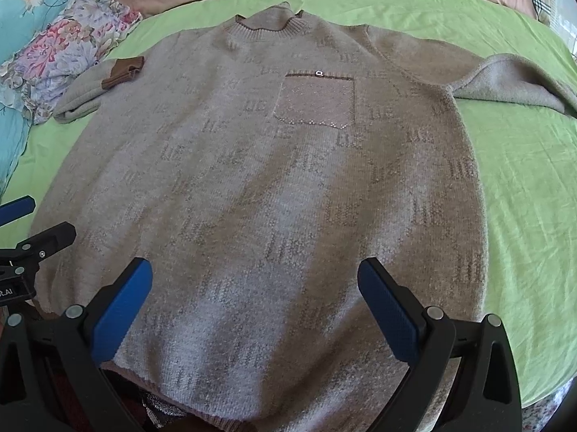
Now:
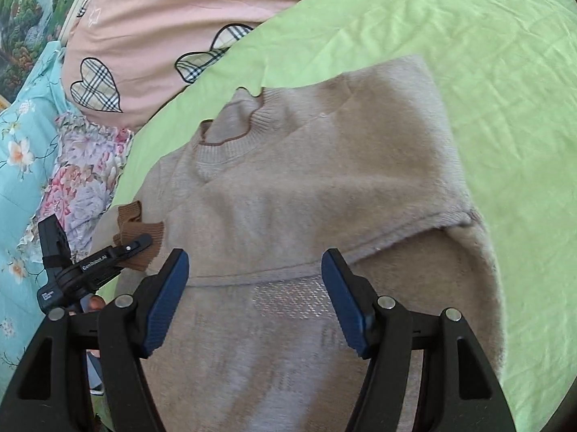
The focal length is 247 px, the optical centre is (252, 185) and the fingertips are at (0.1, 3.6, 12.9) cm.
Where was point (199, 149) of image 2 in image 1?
[235, 27]
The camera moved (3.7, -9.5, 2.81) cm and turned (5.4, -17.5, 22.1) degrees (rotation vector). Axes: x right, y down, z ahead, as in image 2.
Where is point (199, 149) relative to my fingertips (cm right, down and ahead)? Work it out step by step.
In image 1: (235, 27)
Lens distortion: too large to triangulate
Estimated depth ≈ 32.9 cm
Right of the camera ≈ -7.3 cm
Down from the camera ≈ -4.8 cm
From the fingertips = (right, down, depth) - fingertips = (-7.3, -4.8, 32.9) - (0.1, 3.6, 12.9) = (-7.4, -8.4, 20.0) cm
Is that point where the fingertips would close? no
